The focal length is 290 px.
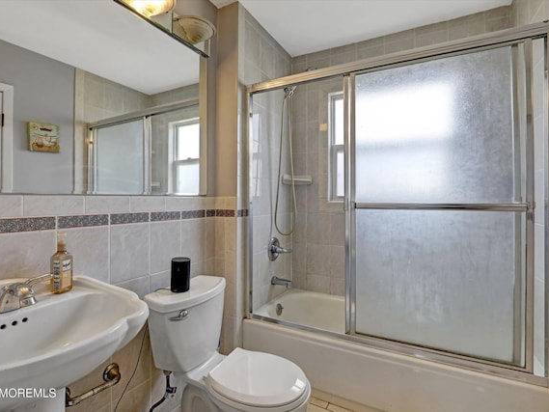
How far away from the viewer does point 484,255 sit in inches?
56.0

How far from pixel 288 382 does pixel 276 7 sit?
2.10m

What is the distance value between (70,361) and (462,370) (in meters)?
1.57

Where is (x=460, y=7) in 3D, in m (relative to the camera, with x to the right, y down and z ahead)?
(1.20, -1.29, 1.89)

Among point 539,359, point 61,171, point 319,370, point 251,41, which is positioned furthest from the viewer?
point 251,41

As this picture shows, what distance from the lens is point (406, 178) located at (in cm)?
156

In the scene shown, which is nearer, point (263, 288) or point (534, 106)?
point (534, 106)

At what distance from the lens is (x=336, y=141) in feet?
7.61

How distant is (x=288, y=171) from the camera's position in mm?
2403

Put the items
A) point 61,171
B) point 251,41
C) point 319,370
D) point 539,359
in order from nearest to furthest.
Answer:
point 61,171 → point 539,359 → point 319,370 → point 251,41

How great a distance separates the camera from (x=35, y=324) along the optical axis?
33.9 inches

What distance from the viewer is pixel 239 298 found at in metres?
1.87

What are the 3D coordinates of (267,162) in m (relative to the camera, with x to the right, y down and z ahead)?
(-0.05, -0.32, 2.13)

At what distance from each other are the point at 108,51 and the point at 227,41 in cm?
79

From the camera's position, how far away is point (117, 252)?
1262 mm

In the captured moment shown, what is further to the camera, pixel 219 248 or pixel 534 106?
pixel 219 248

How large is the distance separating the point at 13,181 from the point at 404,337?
186 centimetres

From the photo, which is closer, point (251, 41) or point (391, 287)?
point (391, 287)

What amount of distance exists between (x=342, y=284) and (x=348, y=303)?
2.11 feet

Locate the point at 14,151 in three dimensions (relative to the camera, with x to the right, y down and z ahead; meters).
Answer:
(-0.89, -0.18, 0.96)

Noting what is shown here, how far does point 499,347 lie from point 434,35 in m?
2.02

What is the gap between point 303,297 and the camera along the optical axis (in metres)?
2.35

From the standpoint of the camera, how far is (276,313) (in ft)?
6.87
